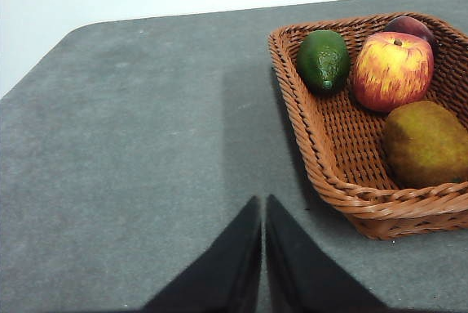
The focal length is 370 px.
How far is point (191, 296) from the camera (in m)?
0.070
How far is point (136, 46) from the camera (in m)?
0.583
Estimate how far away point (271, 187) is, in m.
0.298
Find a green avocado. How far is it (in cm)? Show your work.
Pixel: (324, 59)
Endpoints: (296, 62), (349, 62)
Size in the image = 349 - 296 = 53 px
True size: about 5.4 cm
Depth = focal length * true size / size in the image = 370 * 5.4 / 53 = 37.7 cm
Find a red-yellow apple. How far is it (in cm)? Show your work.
Pixel: (394, 63)
Endpoints: (387, 111), (398, 33)
Size in the image = sqrt((398 - 387)^2 + (111 - 33)^2) = 79 px
True size: about 7.3 cm
Depth = focal length * true size / size in the image = 370 * 7.3 / 79 = 34.2 cm
